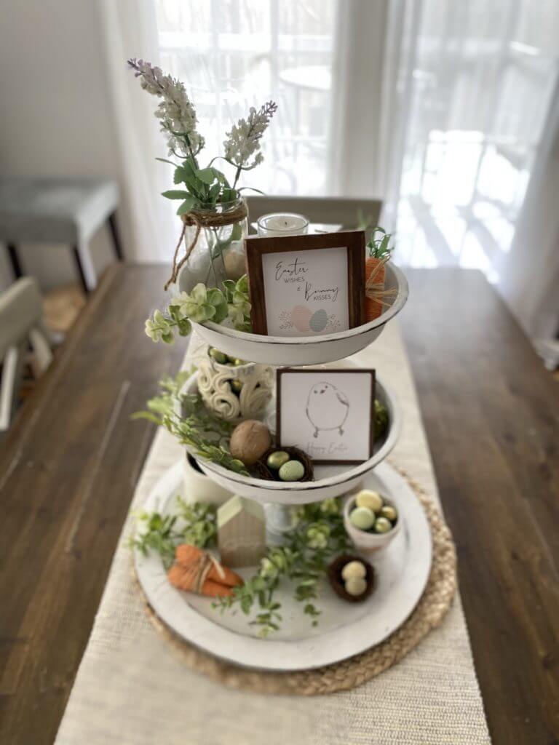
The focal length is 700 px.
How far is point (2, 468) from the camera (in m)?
1.11
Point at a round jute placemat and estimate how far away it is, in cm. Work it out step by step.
Pixel: (356, 663)
Edge pixels: (217, 681), (455, 583)
Apparent size = sqrt((455 - 217)^2 + (681 - 583)^2) = 257 px
Physical size ≈ 30.9 cm
Depth = focal length * physical size / apparent size = 700 * 30.9 / 257 = 84.2 cm
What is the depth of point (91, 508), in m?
1.05
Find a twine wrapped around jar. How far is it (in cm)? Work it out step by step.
Pixel: (199, 224)
Edge pixels: (164, 285), (242, 199)
Apparent size = sqrt((242 - 164)^2 + (285 - 199)^2) = 116 px
Physical size ≈ 11.4 cm
Depth = focal length * physical size / apparent size = 700 * 11.4 / 116 = 68.8 cm
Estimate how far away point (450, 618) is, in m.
0.89
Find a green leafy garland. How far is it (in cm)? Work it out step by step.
Pixel: (276, 564)
Edge pixels: (131, 538), (327, 566)
Apparent size = sqrt((327 - 131)^2 + (566 - 538)^2) = 198 px
Physical size ≈ 26.4 cm
Depth = focal length * physical size / apparent size = 700 * 26.4 / 198 = 93.3 cm
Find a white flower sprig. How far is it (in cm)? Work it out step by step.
Pixel: (172, 109)
Edge pixels: (143, 60), (196, 154)
Apparent size = sqrt((196 - 143)^2 + (154 - 60)^2) = 108 px
Physical size ≈ 9.9 cm
Depth = focal length * physical size / apparent size = 700 * 9.9 / 108 = 64.2 cm
